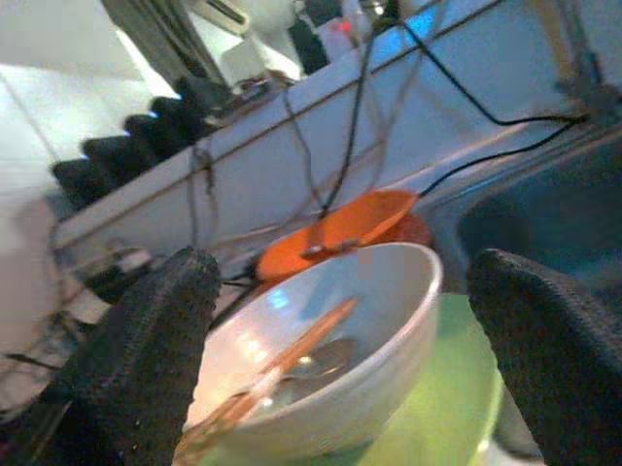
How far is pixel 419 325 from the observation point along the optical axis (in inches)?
6.18

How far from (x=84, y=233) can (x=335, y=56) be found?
535mm

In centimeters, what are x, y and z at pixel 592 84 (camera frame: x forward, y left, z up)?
(46.6, -33.5, 17.9)

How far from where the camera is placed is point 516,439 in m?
0.166

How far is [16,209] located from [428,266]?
0.779 metres

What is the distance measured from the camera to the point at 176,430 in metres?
0.074

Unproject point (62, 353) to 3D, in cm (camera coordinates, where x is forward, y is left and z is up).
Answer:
(65.1, 42.1, -20.2)

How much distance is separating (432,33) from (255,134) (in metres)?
0.280

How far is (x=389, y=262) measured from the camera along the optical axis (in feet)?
0.842

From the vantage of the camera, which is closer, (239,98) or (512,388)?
(512,388)

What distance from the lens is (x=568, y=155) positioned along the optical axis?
0.467m

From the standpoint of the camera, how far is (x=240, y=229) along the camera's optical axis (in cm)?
64.9

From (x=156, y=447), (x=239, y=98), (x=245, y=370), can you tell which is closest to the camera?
(x=156, y=447)

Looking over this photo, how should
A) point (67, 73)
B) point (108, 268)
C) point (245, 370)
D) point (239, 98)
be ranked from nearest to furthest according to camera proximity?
point (245, 370) < point (239, 98) < point (108, 268) < point (67, 73)

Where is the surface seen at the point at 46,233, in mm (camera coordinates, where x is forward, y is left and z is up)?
(732, 504, 0)

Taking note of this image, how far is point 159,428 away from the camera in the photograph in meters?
0.068

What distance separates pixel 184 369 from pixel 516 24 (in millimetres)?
584

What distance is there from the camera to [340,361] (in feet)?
0.808

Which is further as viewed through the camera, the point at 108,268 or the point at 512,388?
the point at 108,268

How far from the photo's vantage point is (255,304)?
304 mm

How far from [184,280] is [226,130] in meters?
0.548
